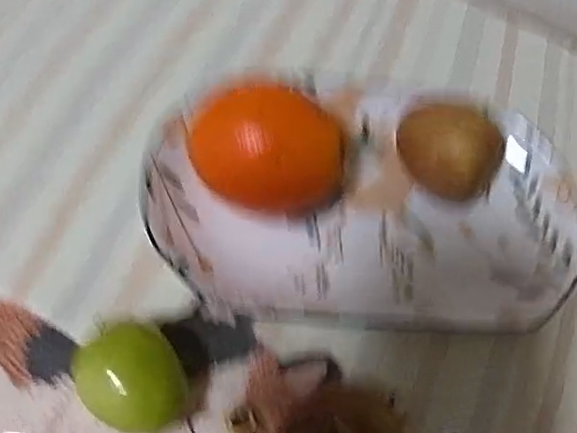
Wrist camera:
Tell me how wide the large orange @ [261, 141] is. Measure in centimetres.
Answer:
8.1
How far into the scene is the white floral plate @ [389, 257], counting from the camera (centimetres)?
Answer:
31.0
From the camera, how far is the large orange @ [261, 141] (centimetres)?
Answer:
25.5
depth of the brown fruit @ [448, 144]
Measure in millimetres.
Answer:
274
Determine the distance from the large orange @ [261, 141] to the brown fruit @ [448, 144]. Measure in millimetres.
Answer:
106
